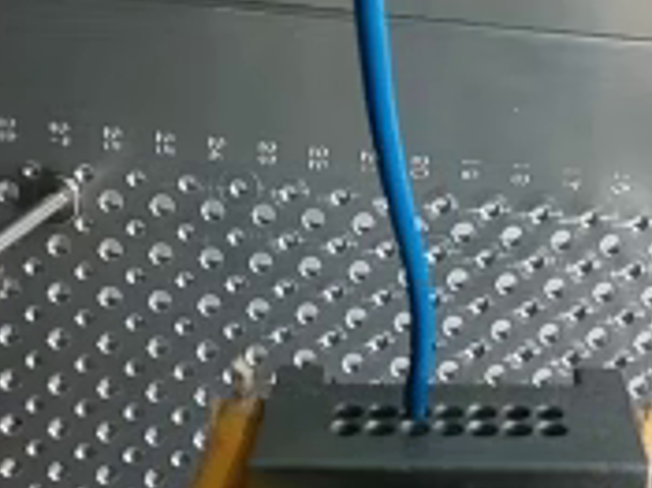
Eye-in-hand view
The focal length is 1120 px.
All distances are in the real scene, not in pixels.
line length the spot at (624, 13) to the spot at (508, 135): 6.3 centimetres
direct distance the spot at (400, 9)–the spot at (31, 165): 15.6 centimetres
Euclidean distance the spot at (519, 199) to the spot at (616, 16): 7.9 centimetres
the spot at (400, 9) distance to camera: 42.4 centimetres
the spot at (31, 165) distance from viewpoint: 45.3 centimetres
